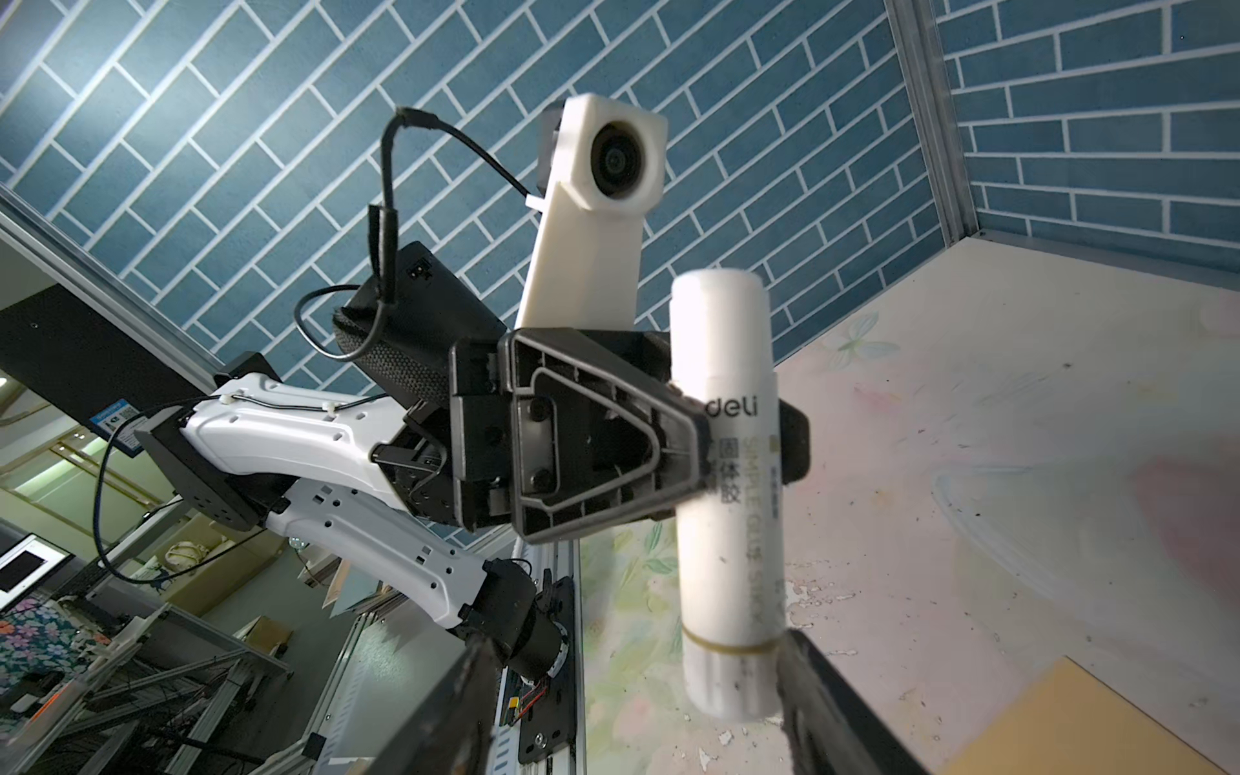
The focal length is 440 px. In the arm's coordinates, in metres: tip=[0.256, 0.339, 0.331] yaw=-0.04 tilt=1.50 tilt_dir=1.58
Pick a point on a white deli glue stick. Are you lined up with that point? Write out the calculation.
White deli glue stick: pixel (730, 531)
Where the gripper would land if lowered vertically: below the picture
Error right in the picture ≈ 0.029 m
Error up in the picture ≈ 0.015 m
Picture right, in the arm's axes = (cos(yaw), sin(yaw)) = (cos(-0.04), sin(-0.04)) = (0.999, -0.040)
Picture up, in the arm's axes = (-sin(yaw), cos(yaw)) = (0.040, 0.999)
Move = error right × picture right + error up × picture up = 0.029 × (0.999, -0.040) + 0.015 × (0.040, 0.999) = (0.030, 0.014) m
New position = tip + move = (0.256, 0.339) + (0.030, 0.014) = (0.286, 0.353) m
Distance to move = √(0.030² + 0.014²) = 0.033 m
Lined up (within 0.02 m)? 0.033 ≥ 0.02, so no
